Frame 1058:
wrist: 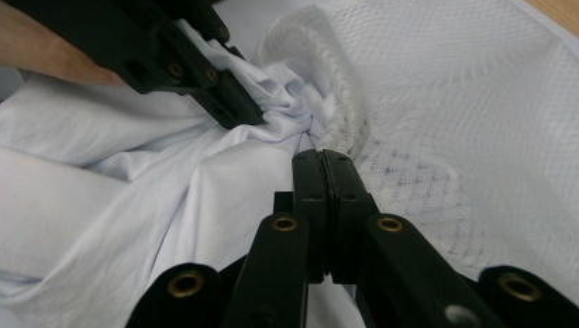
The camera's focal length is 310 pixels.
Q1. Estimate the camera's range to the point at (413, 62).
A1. 25 cm

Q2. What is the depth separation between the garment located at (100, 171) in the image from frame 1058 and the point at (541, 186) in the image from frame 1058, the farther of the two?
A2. 4 cm

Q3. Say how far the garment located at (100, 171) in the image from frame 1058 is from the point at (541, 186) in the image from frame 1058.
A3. 32 cm

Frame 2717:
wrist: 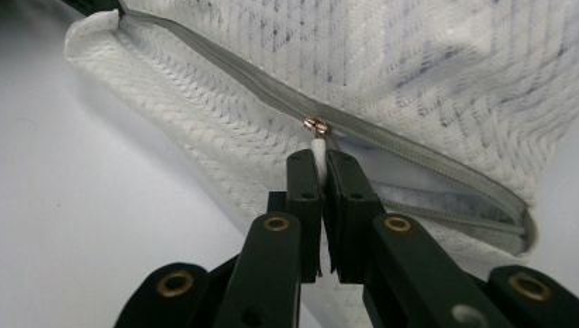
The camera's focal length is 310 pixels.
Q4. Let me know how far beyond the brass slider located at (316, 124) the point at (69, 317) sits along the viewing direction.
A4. 2 cm

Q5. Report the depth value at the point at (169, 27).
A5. 16 cm

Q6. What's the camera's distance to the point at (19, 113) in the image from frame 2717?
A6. 19 cm

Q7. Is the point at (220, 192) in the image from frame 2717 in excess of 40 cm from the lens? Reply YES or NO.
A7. NO

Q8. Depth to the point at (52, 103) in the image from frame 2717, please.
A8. 19 cm

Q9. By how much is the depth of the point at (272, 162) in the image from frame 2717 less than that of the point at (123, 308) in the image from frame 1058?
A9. 4 cm

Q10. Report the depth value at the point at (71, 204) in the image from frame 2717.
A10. 17 cm

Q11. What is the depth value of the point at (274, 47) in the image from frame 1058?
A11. 22 cm

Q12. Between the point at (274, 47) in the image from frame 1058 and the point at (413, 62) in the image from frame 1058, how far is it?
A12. 12 cm

